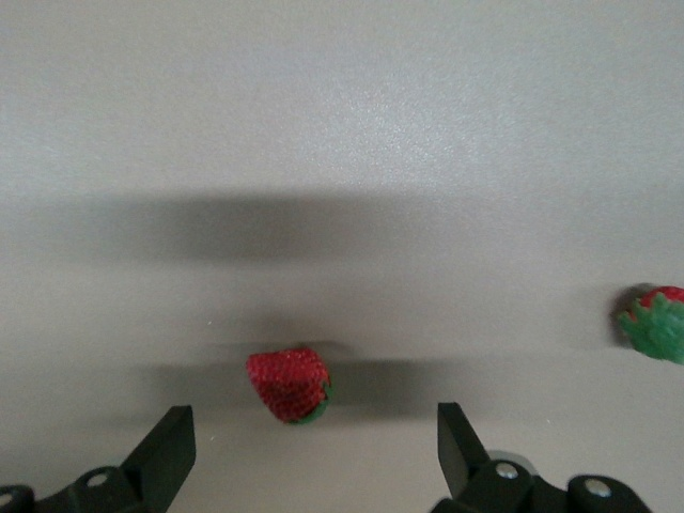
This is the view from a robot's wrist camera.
Operator: What's the depth to the small red green-capped strawberry located at (291, 379)? Use centimeters. Round it.
Robot: 18 centimetres.
Operator: Test item: indicate whether the small red green-capped strawberry located at (291, 379) is located left or right of the gripper.
Robot: Left.
